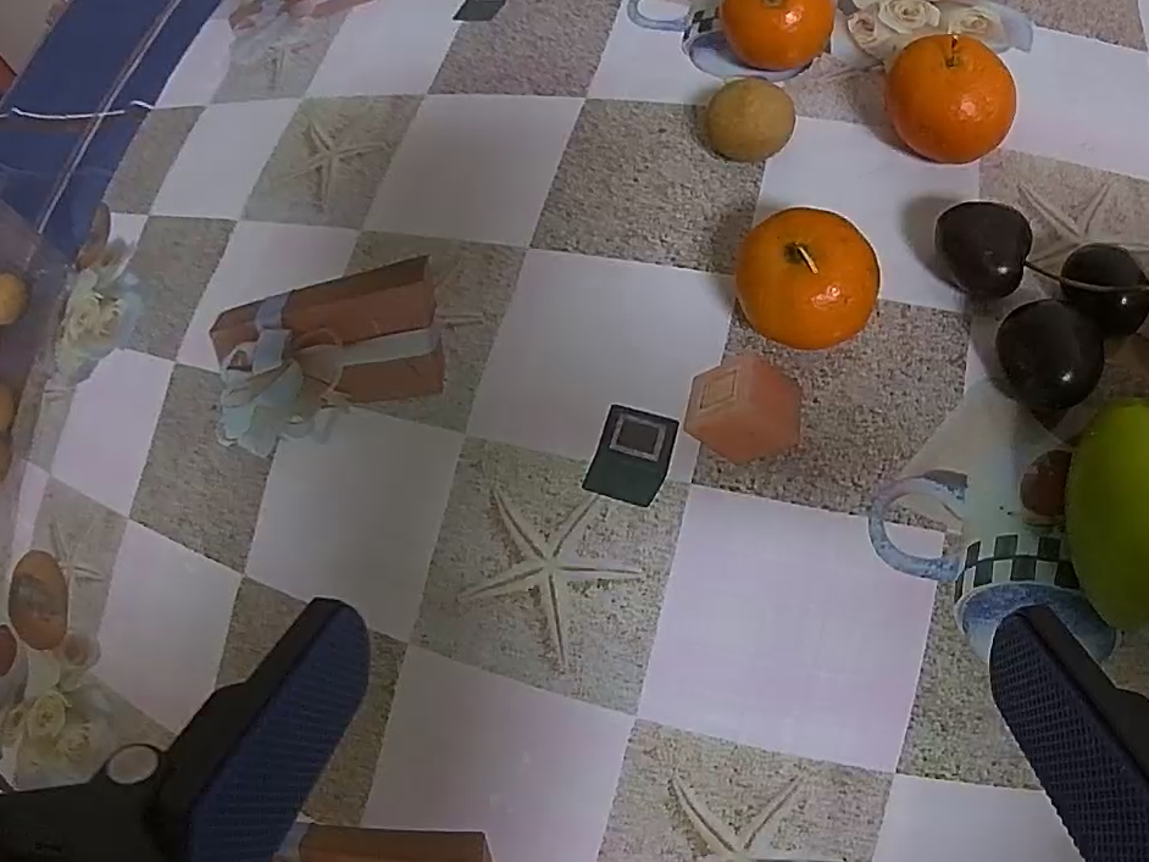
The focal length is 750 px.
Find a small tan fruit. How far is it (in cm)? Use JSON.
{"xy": [751, 118], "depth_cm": 20.7}
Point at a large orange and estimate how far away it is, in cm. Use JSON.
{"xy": [805, 272], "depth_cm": 17.8}
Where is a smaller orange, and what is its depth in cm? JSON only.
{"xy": [778, 14], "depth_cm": 21.1}
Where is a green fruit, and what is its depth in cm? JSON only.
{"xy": [1137, 515], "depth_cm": 14.3}
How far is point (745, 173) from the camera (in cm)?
22.4
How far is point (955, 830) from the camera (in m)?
0.152
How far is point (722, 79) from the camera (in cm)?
23.9
